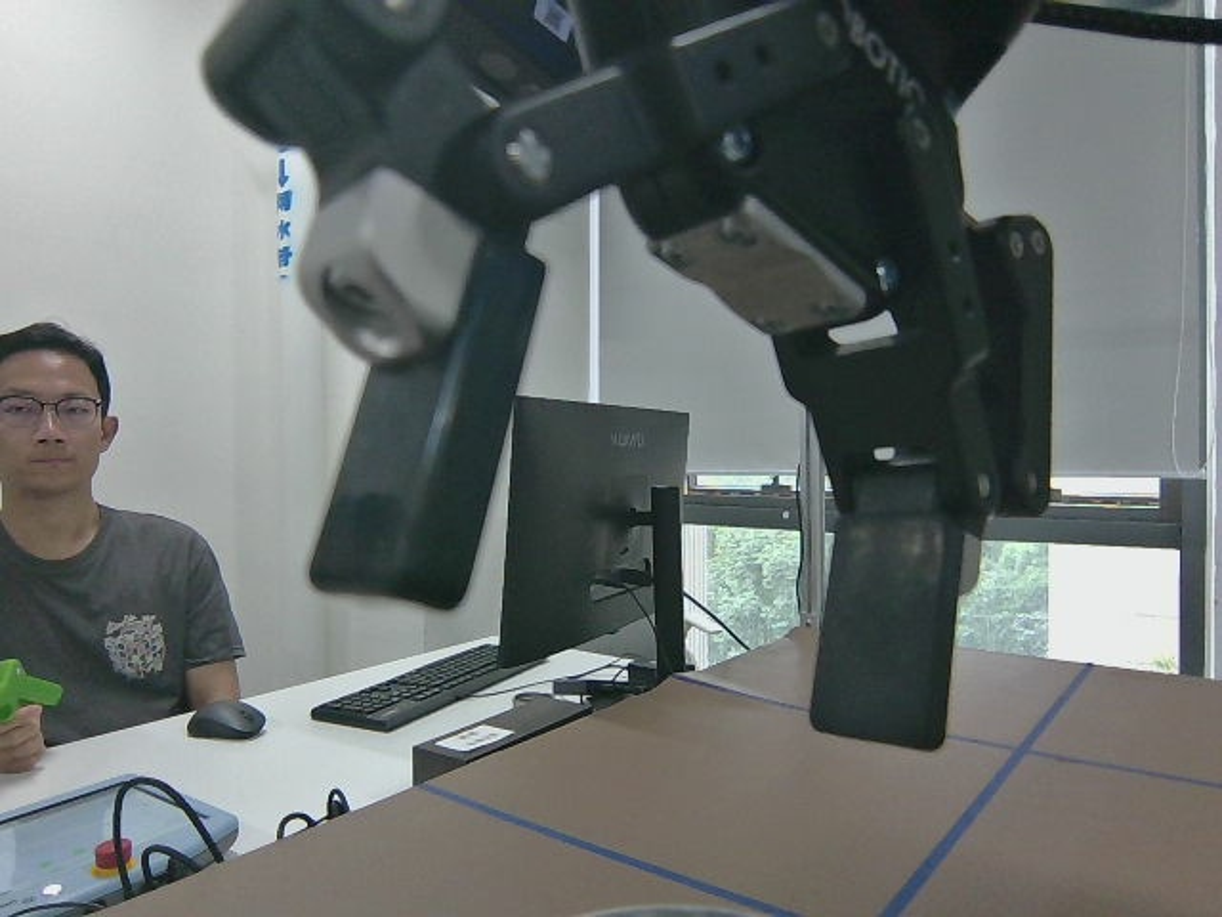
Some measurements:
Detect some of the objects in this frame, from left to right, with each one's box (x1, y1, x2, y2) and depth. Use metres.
1. eyeglasses: [0, 395, 101, 430], 1.180 m
2. black computer mouse: [187, 699, 265, 739], 1.216 m
3. black keyboard: [311, 644, 535, 732], 1.290 m
4. black box: [412, 695, 592, 785], 1.075 m
5. black computer monitor: [500, 397, 689, 680], 1.192 m

